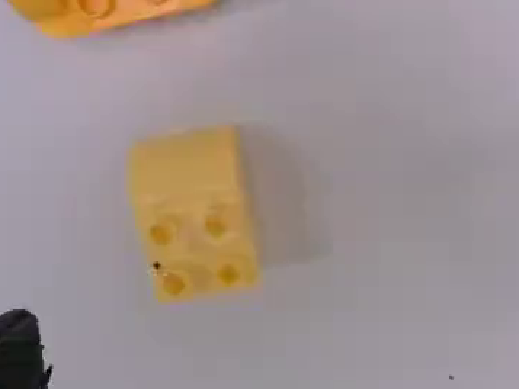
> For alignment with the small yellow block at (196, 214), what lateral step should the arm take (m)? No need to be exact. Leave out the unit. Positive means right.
-0.03
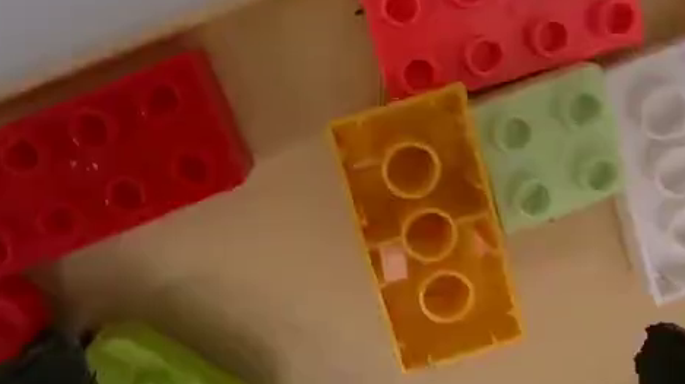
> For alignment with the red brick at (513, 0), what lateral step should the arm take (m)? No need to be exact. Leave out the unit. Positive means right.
+0.03
